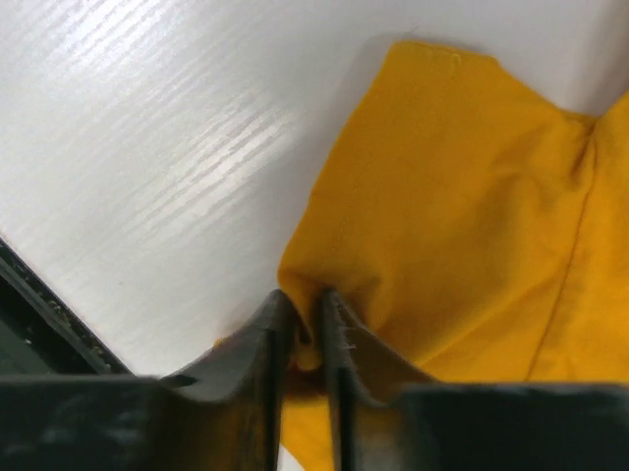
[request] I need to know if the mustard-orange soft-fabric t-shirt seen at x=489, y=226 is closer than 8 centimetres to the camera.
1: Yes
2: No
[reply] 2: No
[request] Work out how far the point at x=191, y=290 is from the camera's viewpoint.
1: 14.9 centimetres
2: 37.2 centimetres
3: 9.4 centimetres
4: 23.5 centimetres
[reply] 1: 14.9 centimetres
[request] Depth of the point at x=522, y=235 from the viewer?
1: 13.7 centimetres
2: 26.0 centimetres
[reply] 1: 13.7 centimetres
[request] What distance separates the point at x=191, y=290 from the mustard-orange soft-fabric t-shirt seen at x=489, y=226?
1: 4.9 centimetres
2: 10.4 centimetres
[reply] 2: 10.4 centimetres
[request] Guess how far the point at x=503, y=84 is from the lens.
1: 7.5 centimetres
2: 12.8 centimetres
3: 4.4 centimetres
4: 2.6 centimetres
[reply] 2: 12.8 centimetres
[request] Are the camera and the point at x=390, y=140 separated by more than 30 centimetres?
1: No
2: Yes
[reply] 1: No
